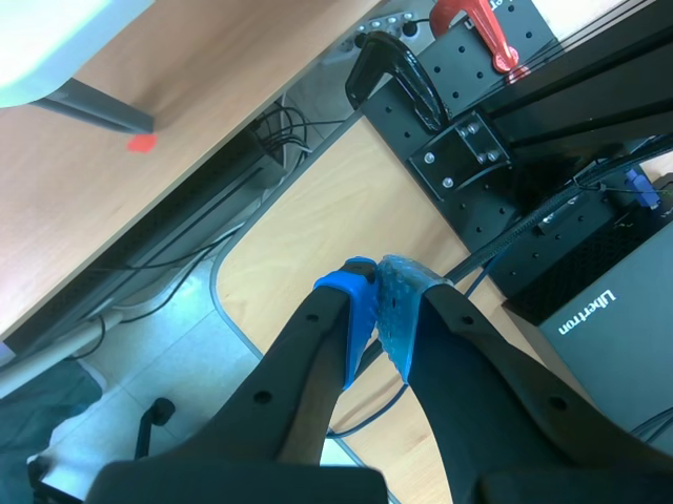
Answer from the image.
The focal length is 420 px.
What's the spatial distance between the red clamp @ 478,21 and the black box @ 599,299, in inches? ~10.7 in
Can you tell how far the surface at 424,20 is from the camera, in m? ~1.010 m
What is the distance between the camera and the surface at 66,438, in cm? ~117.9 cm
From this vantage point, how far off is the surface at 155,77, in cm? ~40.0 cm
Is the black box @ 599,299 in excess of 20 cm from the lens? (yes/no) yes
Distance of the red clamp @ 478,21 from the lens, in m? ~0.377 m
